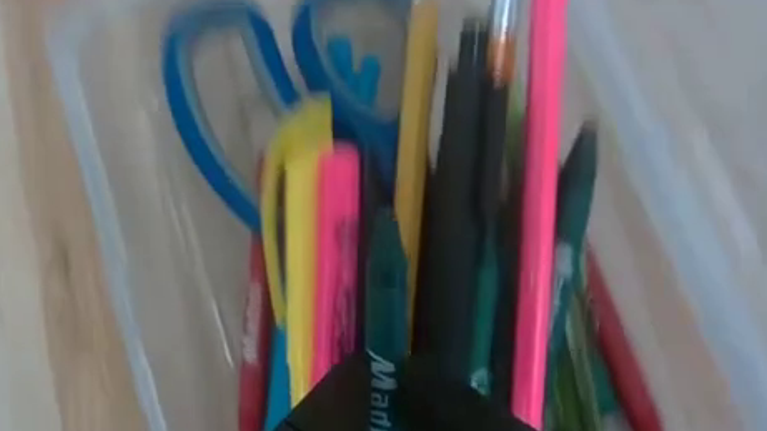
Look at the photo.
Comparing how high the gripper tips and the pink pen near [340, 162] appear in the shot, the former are lower.
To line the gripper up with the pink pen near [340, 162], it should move 0.9cm left and 3.8cm up.
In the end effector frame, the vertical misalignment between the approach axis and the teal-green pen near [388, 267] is 2.0cm up.
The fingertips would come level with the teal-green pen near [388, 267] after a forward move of 0.8cm.
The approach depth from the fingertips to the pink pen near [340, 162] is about 3.1cm.
